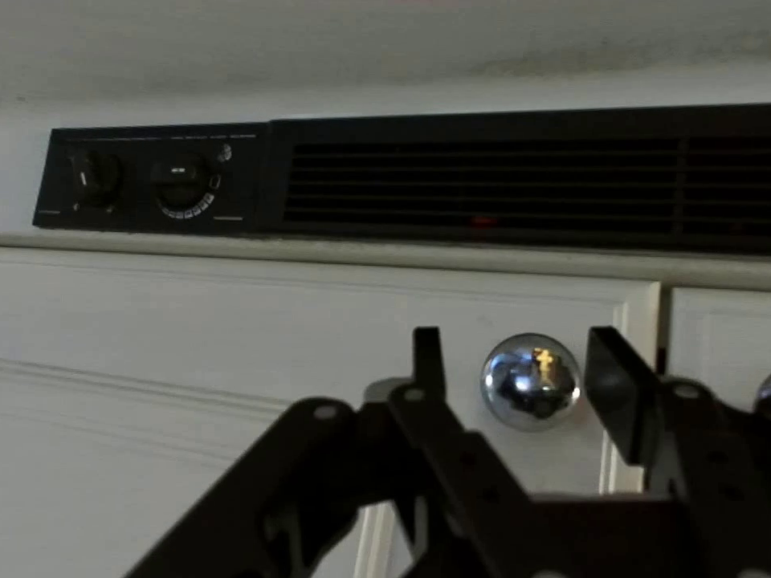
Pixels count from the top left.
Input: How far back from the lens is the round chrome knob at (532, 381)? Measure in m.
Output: about 0.190 m
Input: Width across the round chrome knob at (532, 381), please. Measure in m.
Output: about 0.032 m
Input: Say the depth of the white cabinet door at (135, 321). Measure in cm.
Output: about 27.0 cm
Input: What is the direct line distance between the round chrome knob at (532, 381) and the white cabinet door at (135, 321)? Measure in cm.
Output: about 18.4 cm
